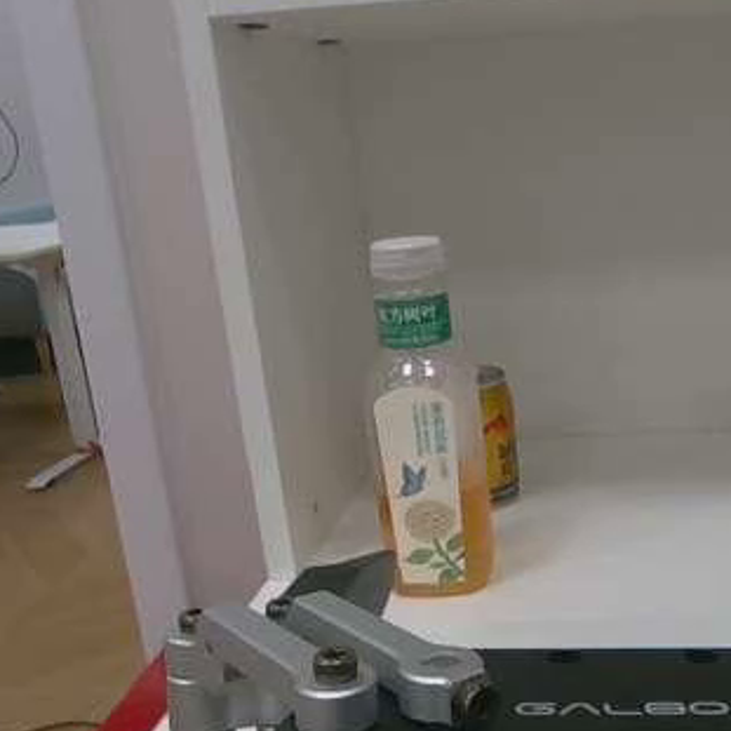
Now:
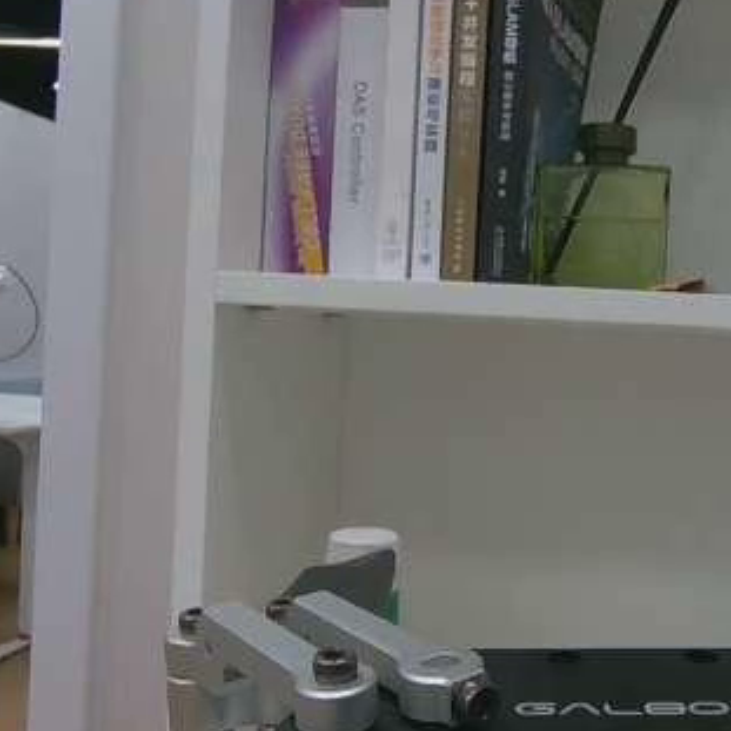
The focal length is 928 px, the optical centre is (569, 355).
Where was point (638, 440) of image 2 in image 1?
[660, 138]
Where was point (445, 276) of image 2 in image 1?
out of view
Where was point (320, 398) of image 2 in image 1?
[331, 132]
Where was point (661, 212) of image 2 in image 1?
out of view
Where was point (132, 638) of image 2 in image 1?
[191, 399]
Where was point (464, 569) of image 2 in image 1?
[501, 292]
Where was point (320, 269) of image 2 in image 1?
out of view
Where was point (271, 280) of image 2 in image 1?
out of view
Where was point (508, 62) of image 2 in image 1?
out of view
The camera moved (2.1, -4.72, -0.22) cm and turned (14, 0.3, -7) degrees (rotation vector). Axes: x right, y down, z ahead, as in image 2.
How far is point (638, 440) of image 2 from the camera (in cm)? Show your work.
Match in image 1: (660, 138)
Lens distortion: small
With the camera's turn undone = (660, 138) rotated by (-14, -0.3, 7) degrees = (664, 380)
Disparity in y = 380 − 440 = -60 px
Pixels from centre = 380 − 355 = 25 px
Depth = (focal length × move down − pixels from centre × move ahead) ÷ disparity = (928 × (-4.72) − 25 × (-0.22)) ÷ (-60) = (-4380.16 − (-5.5)) ÷ (-60) = -4374.66 ÷ (-60) = 72.9 cm
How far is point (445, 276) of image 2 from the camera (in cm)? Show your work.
Match in image 1: out of view, so can't triangulate
Estimated depth ≈ 55.6 cm
